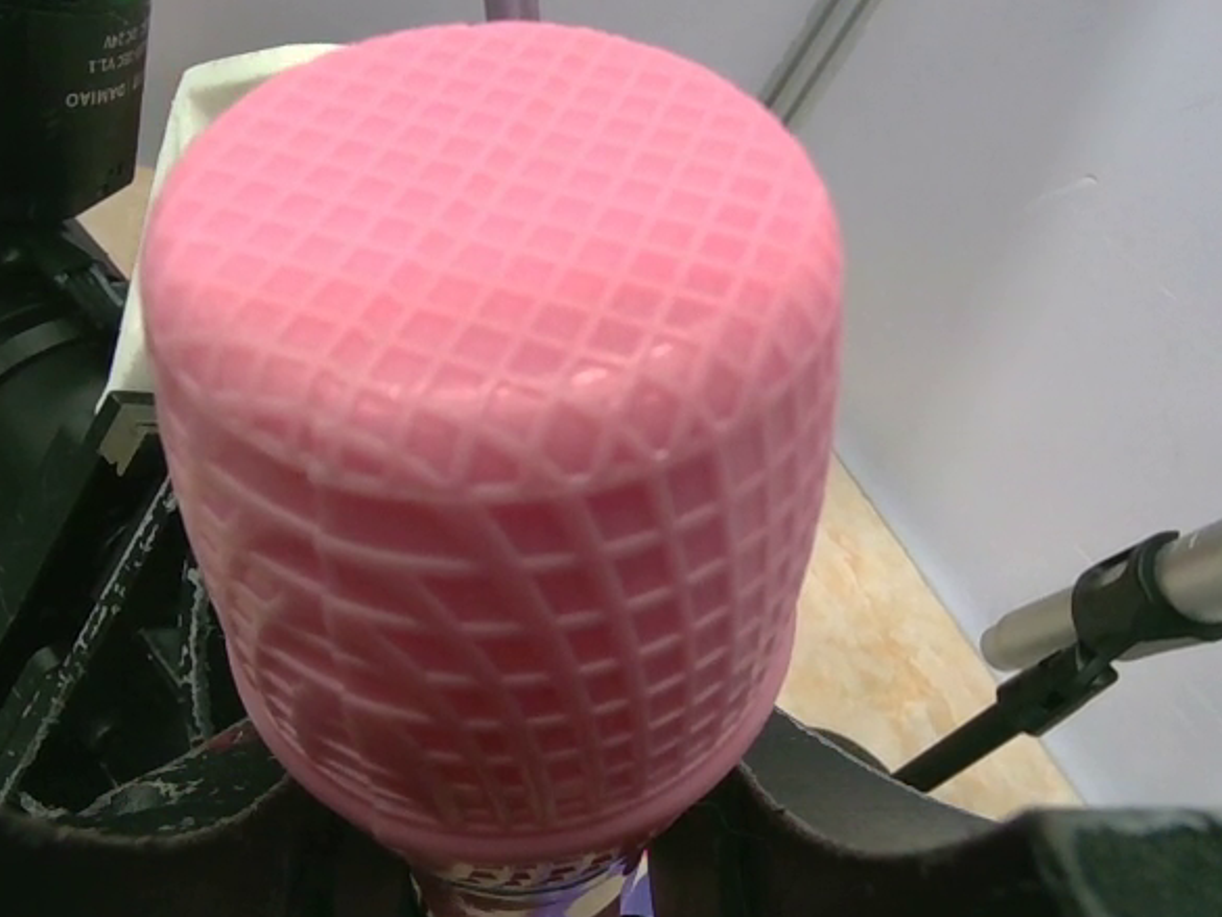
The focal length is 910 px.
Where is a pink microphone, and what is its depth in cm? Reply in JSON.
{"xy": [491, 245], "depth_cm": 5.3}
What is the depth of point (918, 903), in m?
0.05
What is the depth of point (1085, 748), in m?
0.61
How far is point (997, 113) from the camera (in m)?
0.65
